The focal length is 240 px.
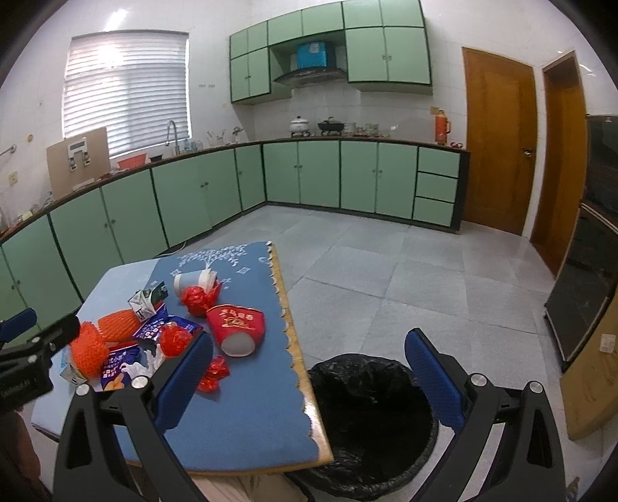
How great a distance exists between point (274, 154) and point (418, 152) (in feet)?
5.076

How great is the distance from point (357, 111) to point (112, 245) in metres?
2.755

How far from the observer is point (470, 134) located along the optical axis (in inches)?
71.68

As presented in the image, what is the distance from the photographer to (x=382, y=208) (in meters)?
2.186

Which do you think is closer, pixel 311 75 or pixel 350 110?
pixel 311 75

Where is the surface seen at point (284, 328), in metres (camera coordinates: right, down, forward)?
(-0.041, 0.109, 0.388)

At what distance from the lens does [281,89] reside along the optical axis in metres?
2.303

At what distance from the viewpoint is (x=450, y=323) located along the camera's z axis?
101.9cm

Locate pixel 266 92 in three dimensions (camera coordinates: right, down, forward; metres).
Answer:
(-0.493, -1.983, 2.208)

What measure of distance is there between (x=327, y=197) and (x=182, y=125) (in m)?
1.826

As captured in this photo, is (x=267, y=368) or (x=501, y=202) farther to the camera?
(x=501, y=202)

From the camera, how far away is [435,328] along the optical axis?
1.000 m

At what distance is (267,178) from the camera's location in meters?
2.652

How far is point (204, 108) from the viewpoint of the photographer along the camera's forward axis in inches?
85.29

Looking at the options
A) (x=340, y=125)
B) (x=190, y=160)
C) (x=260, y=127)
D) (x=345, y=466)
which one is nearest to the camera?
(x=345, y=466)

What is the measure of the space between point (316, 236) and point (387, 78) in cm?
166.6

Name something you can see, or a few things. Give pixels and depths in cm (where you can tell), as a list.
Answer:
- red cup (238, 326): 32.5 cm
- black-lined bin (371, 421): 52.6 cm
- dark appliance (587, 294)

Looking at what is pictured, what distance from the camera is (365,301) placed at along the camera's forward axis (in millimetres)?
1222
